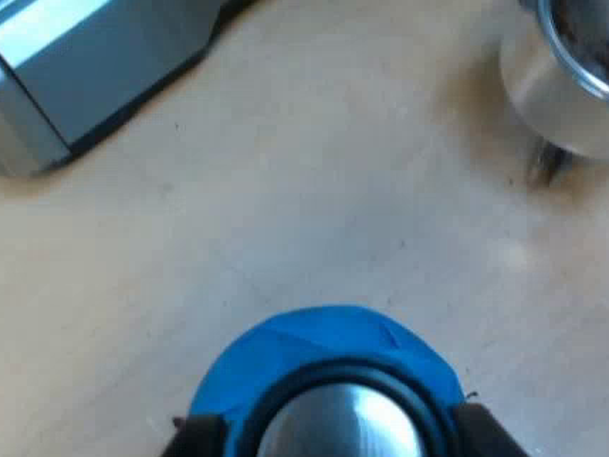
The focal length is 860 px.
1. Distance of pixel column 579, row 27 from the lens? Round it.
10 inches
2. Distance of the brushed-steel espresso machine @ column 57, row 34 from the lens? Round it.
10 inches
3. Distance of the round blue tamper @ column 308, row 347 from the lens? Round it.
5 inches
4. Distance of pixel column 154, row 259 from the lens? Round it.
11 inches
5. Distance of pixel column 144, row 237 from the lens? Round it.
11 inches
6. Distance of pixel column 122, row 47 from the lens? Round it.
10 inches
